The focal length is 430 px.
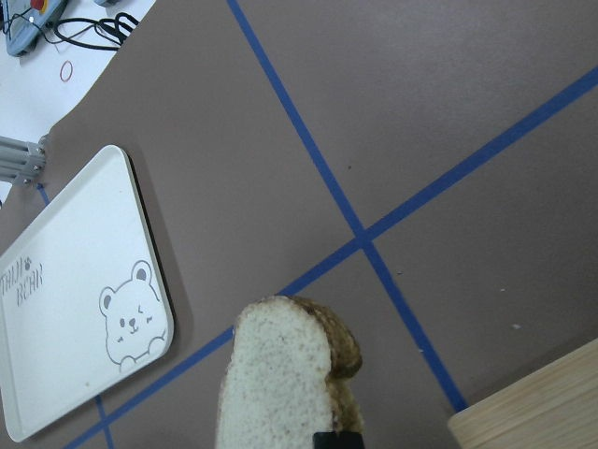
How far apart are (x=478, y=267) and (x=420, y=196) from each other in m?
0.07

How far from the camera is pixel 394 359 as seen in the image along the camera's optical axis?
1.050ft

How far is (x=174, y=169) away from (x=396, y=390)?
322mm

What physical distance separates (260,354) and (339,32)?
11.75 inches

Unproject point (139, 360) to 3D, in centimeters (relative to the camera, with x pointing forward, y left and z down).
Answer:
(47.4, 17.5, 15.1)

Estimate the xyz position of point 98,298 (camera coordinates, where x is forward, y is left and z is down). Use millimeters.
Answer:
(530, 247, 93)

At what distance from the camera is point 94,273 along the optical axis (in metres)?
0.54

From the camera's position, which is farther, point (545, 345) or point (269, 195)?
point (269, 195)

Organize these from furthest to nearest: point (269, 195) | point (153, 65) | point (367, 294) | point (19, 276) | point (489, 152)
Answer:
point (19, 276)
point (153, 65)
point (269, 195)
point (367, 294)
point (489, 152)

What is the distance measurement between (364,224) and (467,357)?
12.1 cm

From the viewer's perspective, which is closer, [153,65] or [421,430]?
[421,430]

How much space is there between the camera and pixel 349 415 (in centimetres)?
14.7

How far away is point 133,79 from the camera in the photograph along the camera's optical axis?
53.9 cm

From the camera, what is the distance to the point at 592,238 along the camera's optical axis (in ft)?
0.86

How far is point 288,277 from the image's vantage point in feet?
1.25

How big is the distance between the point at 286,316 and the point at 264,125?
268mm

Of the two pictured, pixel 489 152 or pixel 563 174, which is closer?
pixel 563 174

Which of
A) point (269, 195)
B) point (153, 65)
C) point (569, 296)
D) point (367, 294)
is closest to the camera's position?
point (569, 296)

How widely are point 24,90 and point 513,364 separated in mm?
1061

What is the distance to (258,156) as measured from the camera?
16.28 inches

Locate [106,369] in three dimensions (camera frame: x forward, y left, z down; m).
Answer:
(0.506, 0.227, 0.172)

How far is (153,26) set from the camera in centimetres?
52.7

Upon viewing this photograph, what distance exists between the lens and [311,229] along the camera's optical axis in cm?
37.2
